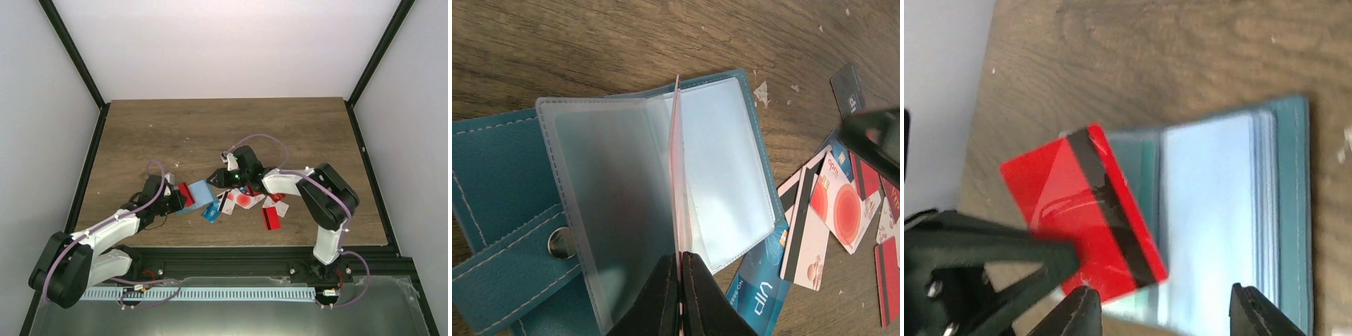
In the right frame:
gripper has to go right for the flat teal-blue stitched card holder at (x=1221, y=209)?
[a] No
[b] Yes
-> [b] Yes
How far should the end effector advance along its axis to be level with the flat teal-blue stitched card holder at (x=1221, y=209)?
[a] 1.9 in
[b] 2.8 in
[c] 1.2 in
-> [b] 2.8 in
